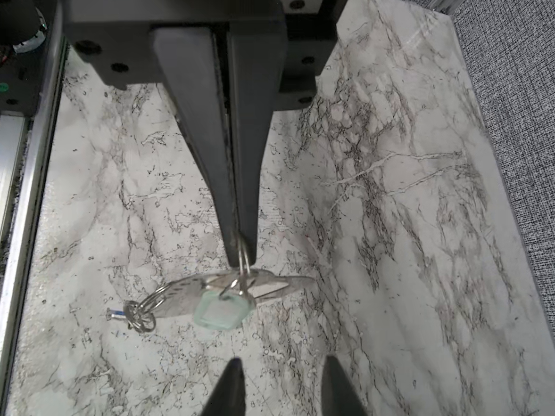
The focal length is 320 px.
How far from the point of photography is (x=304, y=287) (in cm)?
39.1

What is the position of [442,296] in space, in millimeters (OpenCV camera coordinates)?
(238, 118, 454)

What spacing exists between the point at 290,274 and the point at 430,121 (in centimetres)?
38.4

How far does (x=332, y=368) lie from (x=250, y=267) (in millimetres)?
56

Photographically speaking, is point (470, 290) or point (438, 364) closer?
point (438, 364)

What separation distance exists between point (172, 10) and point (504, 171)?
0.699 metres

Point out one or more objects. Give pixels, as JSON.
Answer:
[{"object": "keyring", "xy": [244, 254]}, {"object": "flat grey plate key", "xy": [185, 298]}, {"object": "pale blue-green tag", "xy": [222, 314]}]

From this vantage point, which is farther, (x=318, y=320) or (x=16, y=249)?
(x=318, y=320)

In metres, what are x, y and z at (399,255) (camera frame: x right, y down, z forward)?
(0.175, 0.062, 0.451)

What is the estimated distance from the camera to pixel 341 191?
451 mm

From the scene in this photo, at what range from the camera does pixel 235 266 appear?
120mm

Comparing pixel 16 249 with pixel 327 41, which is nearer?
pixel 327 41

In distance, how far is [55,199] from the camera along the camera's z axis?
13.13 inches

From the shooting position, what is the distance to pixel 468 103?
0.613 meters

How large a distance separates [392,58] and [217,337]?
0.537 metres

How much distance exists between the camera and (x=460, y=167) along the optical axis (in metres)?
0.549

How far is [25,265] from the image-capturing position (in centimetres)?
32.0

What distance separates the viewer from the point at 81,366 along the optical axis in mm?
301
